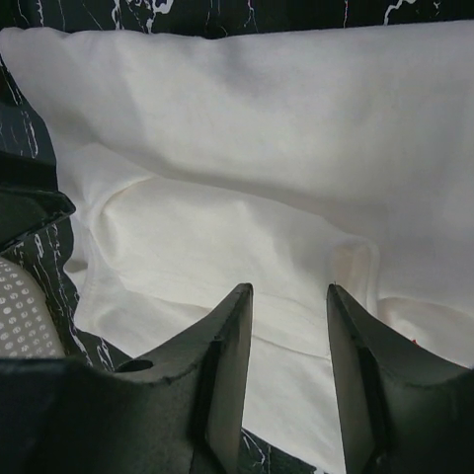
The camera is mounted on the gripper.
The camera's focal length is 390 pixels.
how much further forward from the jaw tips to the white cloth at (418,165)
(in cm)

2.7 centimetres

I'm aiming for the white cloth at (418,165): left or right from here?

right

